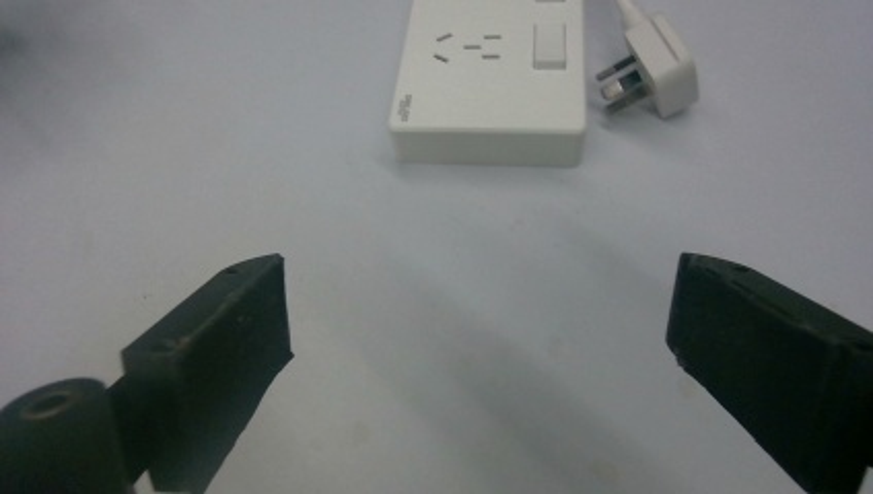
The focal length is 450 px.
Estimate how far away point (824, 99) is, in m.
0.201
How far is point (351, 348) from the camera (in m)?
0.184
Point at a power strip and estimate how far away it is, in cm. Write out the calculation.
Pixel: (489, 95)
Opposite edges: (398, 83), (583, 83)
Apparent size = 583 − 398 = 185 px
Actual size ≈ 8.3 cm
Distance = focal length × actual size ÷ apparent size = 450 × 8.3 ÷ 185 = 20.2 cm
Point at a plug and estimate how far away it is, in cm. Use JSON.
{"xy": [655, 75], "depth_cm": 18.4}
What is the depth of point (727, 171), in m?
0.193
